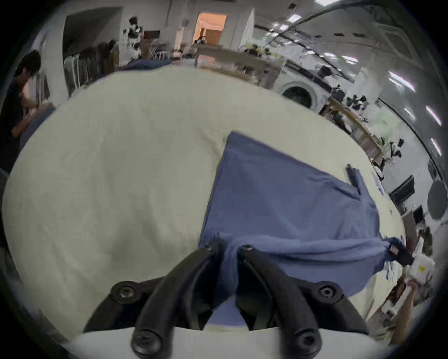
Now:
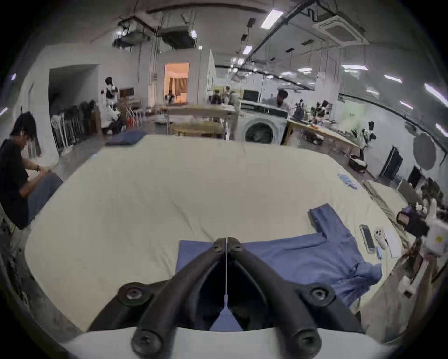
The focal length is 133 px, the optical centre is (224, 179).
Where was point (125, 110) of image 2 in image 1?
[147, 51]
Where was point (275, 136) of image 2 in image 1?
[314, 106]
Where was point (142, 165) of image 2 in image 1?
[158, 86]
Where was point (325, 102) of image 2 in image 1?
[363, 97]
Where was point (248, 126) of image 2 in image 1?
[287, 87]
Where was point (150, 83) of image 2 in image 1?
[179, 28]
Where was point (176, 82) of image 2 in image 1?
[207, 33]
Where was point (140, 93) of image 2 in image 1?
[166, 37]
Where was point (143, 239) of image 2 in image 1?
[132, 186]
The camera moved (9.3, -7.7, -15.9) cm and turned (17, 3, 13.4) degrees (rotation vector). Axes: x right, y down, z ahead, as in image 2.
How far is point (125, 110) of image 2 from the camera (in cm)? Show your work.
In image 1: (147, 51)
Lens distortion: too large to triangulate
Estimated depth ~ 315.2 cm
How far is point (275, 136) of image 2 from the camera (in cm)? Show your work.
In image 1: (314, 106)
Lens distortion: too large to triangulate
Estimated depth ~ 150.7 cm
